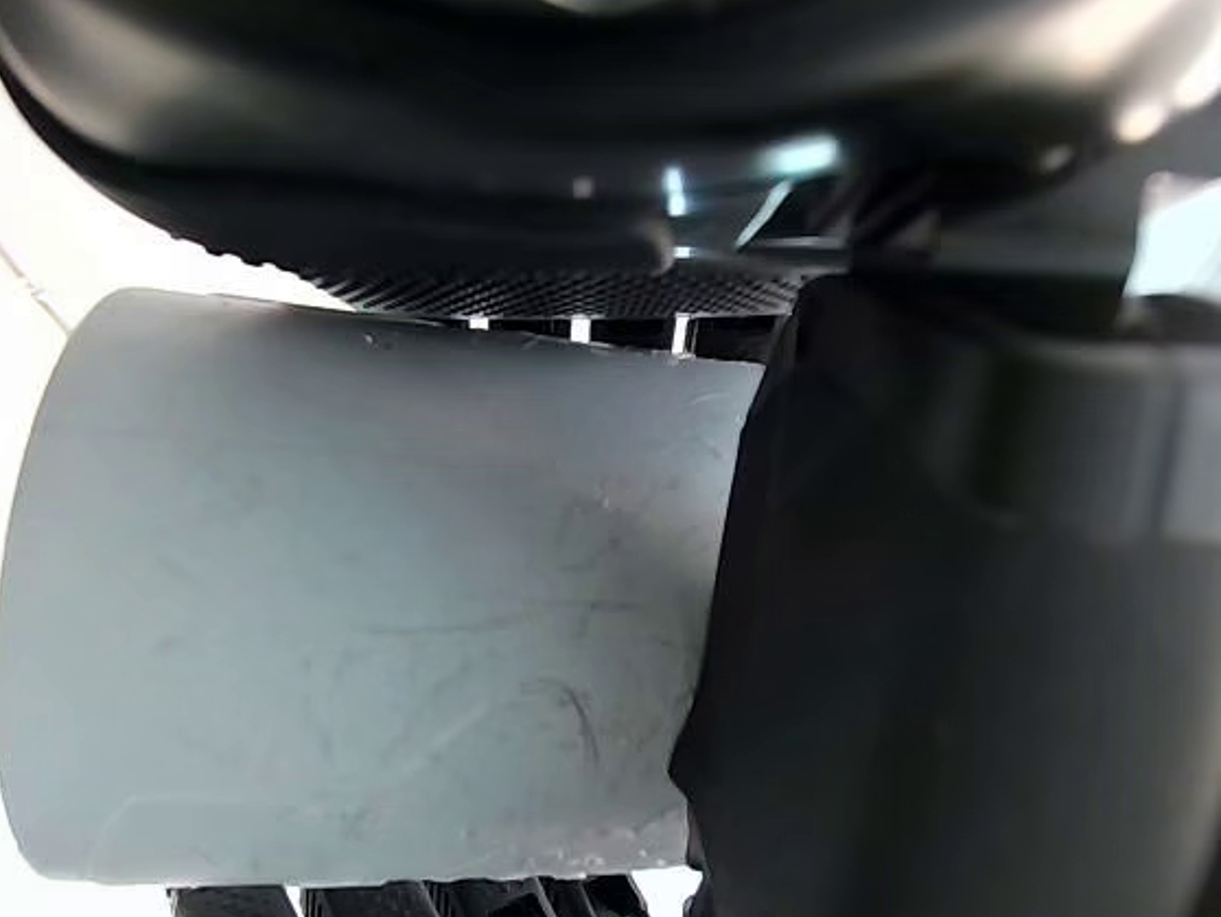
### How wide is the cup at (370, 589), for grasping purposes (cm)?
6.6 centimeters.

